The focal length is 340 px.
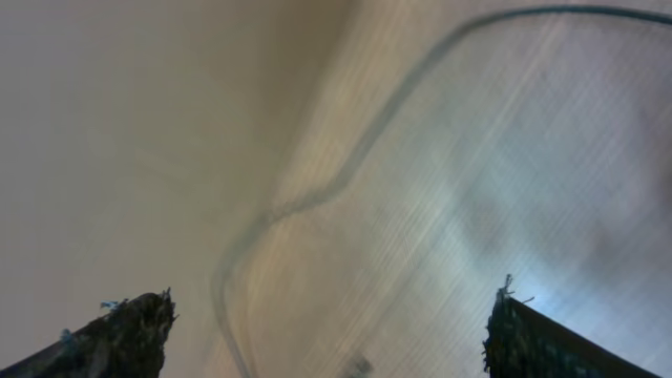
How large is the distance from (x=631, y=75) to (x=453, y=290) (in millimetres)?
176

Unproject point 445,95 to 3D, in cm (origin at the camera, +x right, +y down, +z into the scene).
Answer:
(8.7, -7.1, 26.2)

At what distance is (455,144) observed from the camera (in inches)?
10.12

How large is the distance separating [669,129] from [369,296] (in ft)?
0.76

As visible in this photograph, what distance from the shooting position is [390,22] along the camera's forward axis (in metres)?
0.29

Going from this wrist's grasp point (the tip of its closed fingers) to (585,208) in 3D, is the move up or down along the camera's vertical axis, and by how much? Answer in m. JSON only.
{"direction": "up", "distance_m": 0.022}

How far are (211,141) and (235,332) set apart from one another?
25.0 cm

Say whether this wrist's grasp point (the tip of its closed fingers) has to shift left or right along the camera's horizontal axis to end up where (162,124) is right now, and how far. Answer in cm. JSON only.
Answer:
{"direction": "left", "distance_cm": 13.3}

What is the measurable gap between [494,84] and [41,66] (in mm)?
297

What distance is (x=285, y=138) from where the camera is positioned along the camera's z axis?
34.8 cm

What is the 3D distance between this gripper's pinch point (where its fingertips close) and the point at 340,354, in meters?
0.26

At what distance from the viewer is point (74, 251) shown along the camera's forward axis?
10.78 inches

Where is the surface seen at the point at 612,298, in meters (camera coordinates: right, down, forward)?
(0.166, 0.066, 0.200)

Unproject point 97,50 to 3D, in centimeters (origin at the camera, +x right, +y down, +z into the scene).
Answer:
(-15.4, -8.9, 22.0)

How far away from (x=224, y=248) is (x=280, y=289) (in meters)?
0.08

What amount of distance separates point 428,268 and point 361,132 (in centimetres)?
13.0

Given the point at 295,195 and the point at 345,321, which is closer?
the point at 345,321

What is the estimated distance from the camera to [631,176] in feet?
0.64

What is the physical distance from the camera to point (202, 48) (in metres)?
0.25

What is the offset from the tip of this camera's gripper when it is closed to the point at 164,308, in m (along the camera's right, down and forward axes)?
(-0.045, -0.002, -0.004)

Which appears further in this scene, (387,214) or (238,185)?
(238,185)

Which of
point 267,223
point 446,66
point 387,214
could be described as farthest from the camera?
point 267,223

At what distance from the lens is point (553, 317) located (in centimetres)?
21.8

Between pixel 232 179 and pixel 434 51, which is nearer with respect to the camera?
pixel 434 51

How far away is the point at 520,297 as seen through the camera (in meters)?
0.23

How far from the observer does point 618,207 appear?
0.651ft

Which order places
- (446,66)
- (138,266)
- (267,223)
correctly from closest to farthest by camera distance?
(446,66)
(138,266)
(267,223)
